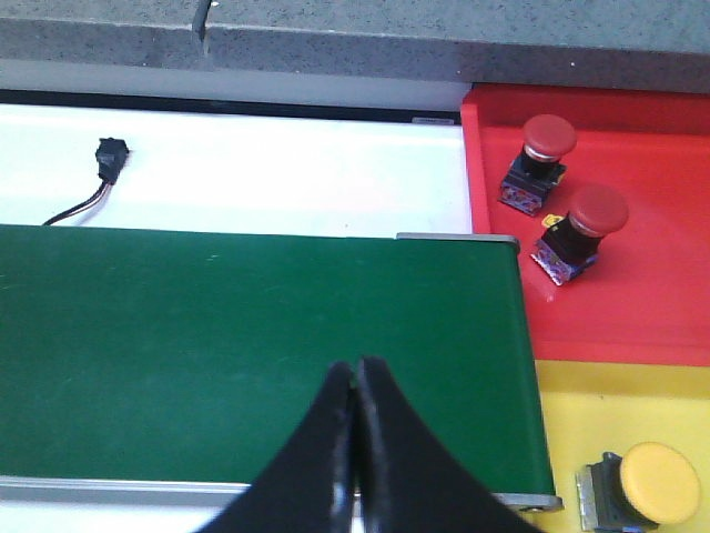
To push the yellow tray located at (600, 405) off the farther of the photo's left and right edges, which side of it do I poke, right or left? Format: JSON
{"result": "right"}
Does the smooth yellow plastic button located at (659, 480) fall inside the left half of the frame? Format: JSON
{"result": "no"}
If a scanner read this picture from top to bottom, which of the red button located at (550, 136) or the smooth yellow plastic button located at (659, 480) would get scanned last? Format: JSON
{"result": "the smooth yellow plastic button"}
